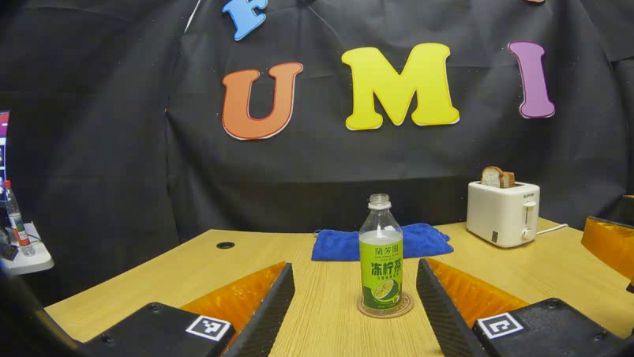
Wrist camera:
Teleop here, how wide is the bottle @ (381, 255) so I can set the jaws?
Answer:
Approximately 5.3 centimeters.
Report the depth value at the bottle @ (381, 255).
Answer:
Approximately 28.5 centimeters.
